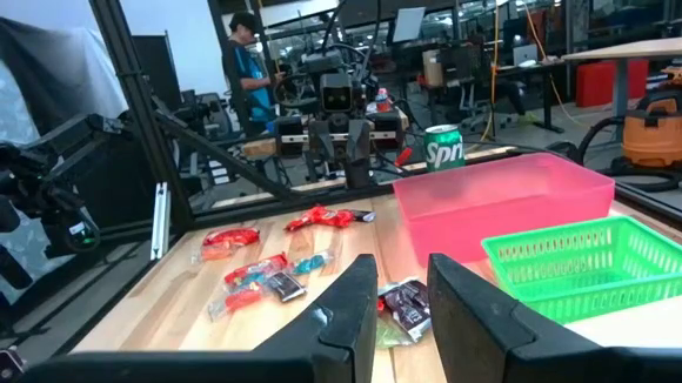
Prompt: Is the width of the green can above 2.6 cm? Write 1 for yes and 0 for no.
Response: 1

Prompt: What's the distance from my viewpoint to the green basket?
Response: 39.3 cm

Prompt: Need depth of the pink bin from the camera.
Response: 44.2 cm

